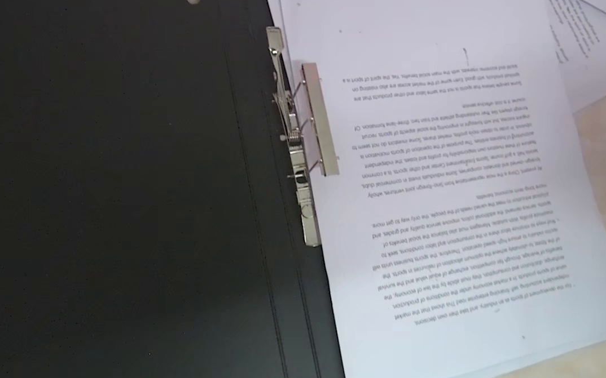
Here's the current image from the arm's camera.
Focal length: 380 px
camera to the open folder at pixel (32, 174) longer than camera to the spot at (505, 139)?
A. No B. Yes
A. No
